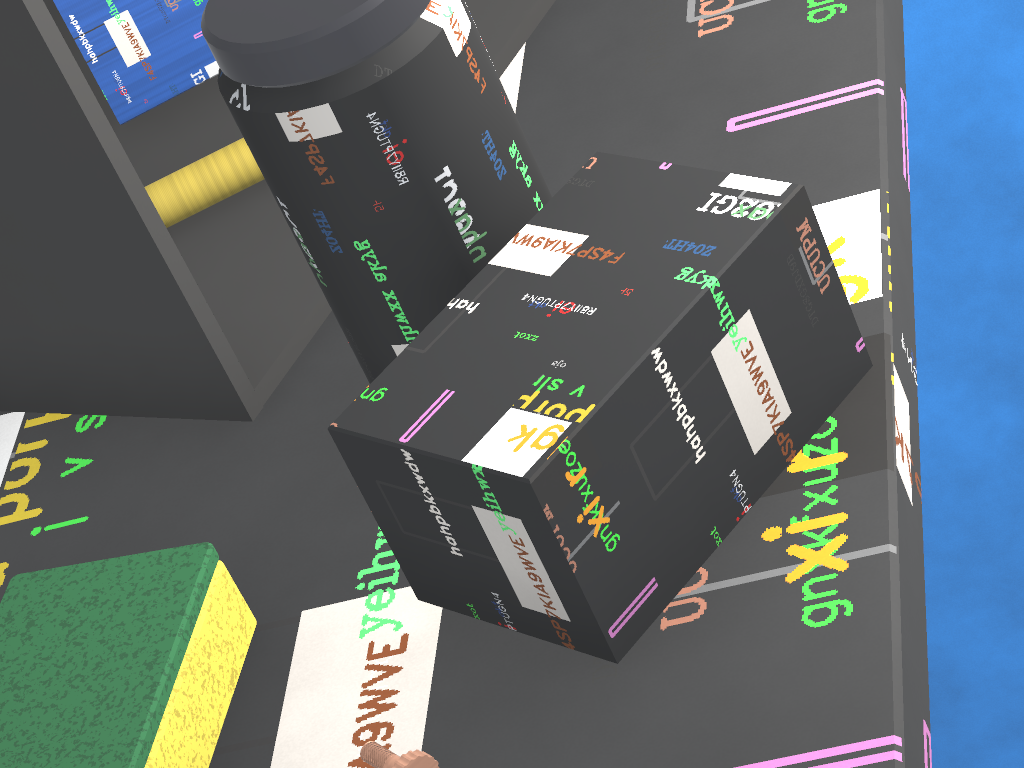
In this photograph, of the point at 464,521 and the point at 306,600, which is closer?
the point at 464,521

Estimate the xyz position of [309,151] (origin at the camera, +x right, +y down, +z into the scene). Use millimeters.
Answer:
(-56, -64, 821)

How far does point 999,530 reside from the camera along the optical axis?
5.415 feet

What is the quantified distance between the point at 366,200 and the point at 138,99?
0.30 m

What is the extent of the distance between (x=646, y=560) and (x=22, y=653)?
18.0 cm

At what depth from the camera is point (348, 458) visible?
80.1 centimetres

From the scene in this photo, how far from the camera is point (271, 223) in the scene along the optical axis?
1012mm

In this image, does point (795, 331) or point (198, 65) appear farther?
point (198, 65)

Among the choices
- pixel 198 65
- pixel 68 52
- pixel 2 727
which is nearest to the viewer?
pixel 2 727

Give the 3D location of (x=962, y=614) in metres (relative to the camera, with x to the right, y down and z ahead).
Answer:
(0.257, 0.131, 1.692)

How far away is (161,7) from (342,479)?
0.27 m

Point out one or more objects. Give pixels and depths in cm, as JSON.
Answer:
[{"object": "box", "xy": [606, 400], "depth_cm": 76.1}]

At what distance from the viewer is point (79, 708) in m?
0.80

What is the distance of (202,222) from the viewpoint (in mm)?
1030

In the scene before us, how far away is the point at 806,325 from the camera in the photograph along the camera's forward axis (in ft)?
2.67

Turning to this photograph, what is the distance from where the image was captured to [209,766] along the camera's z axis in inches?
31.99

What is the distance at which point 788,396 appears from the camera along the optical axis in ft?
2.67

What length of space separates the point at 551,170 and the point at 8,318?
0.18 meters
